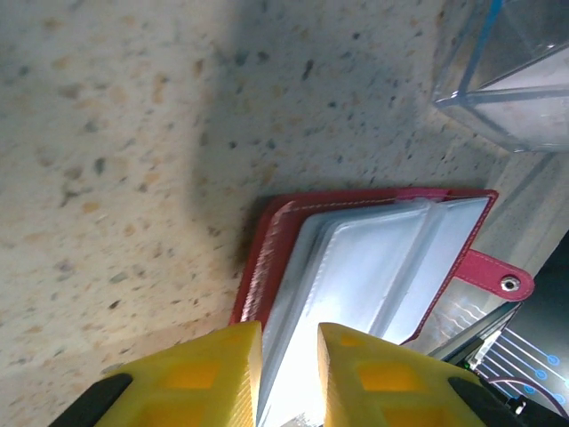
**Depth to point column 431, row 158, please. Measure in inches.**
~5.1 in

**is point column 43, row 108 behind point column 329, row 12 depth-wise**
no

**Depth reading at point column 482, row 42? Measure in inches.**
~4.3 in

**How far away does point column 108, row 229 sit from the point where this was shot? Measure in inches.**
~2.5 in

**Point column 108, row 229 to point column 482, row 42, how far? Measure in inches.**
~4.7 in

**What's the z-distance of point column 505, row 57 from the camera? Measure in inches.**
~4.3 in

